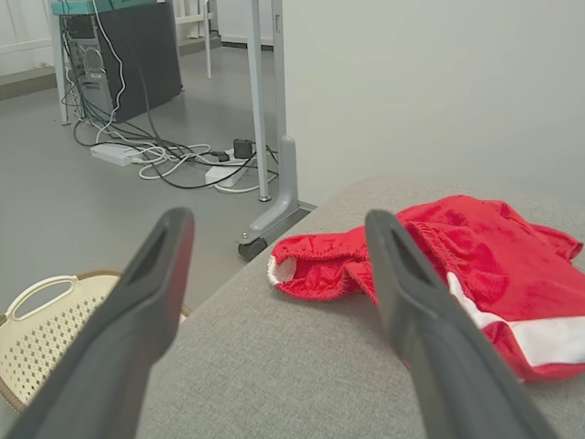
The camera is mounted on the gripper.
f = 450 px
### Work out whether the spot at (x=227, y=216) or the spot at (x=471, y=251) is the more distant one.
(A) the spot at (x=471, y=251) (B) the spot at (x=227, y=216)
B

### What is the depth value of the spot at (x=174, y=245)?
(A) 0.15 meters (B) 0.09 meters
B

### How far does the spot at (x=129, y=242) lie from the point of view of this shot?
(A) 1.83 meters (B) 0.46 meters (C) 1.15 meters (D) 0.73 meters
C

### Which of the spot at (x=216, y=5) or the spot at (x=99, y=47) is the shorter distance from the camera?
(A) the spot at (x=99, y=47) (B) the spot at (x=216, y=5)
A

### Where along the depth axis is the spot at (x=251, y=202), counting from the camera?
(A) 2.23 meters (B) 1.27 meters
B

